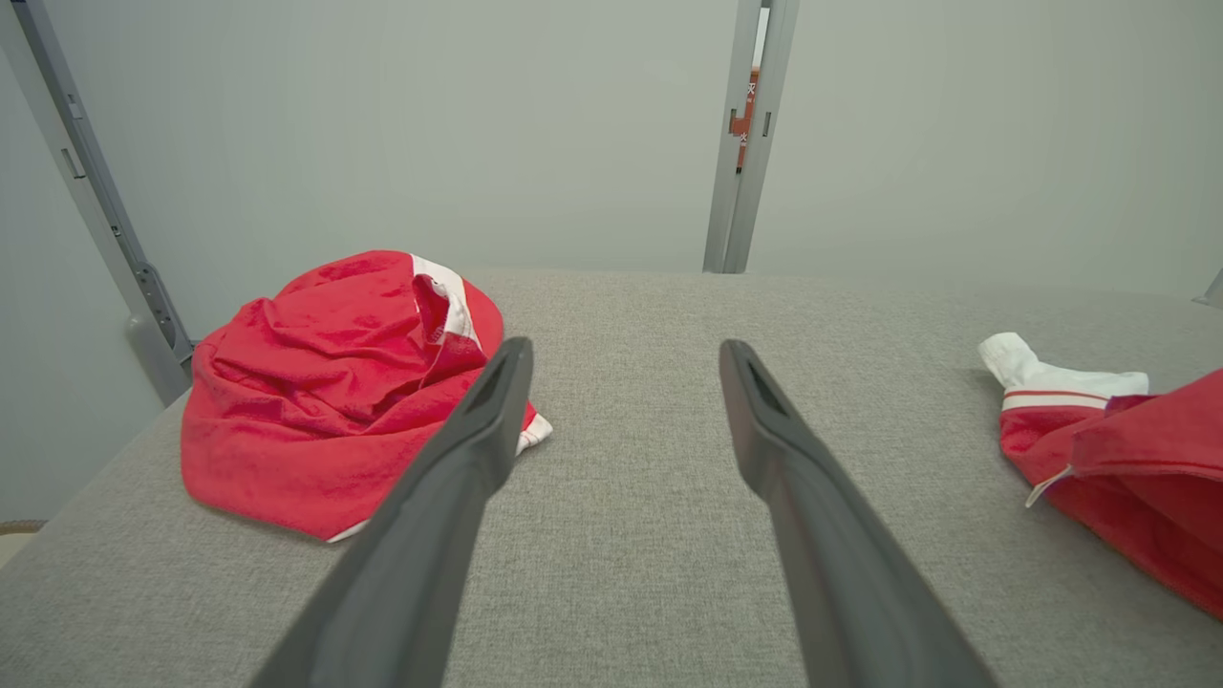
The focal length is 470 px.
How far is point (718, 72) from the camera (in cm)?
65.4
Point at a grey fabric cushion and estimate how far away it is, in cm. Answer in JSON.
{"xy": [626, 593], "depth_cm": 19.7}
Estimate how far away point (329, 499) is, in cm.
21.6
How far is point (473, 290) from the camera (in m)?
0.388
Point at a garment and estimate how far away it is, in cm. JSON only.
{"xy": [337, 371], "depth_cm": 27.3}
